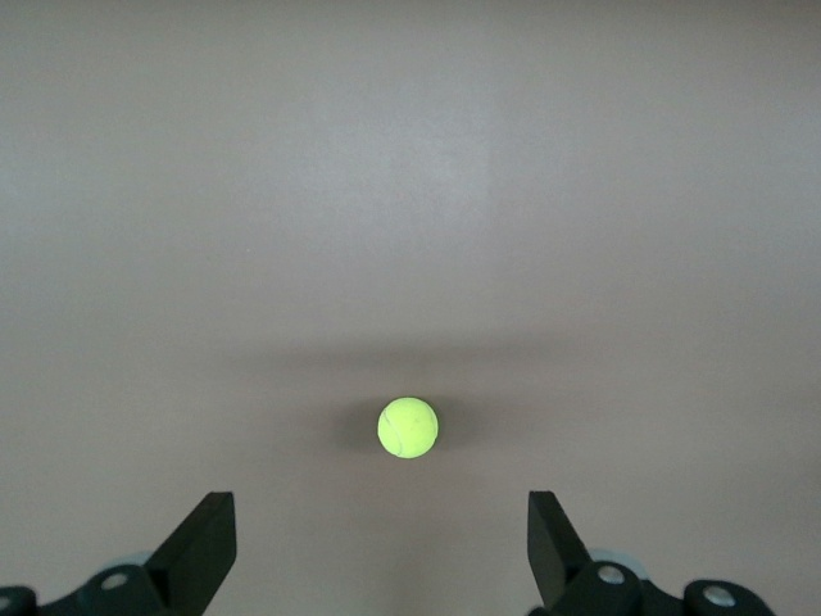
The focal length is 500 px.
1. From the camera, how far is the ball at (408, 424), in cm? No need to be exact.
51 centimeters.
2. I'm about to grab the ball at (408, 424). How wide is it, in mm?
63 millimeters.
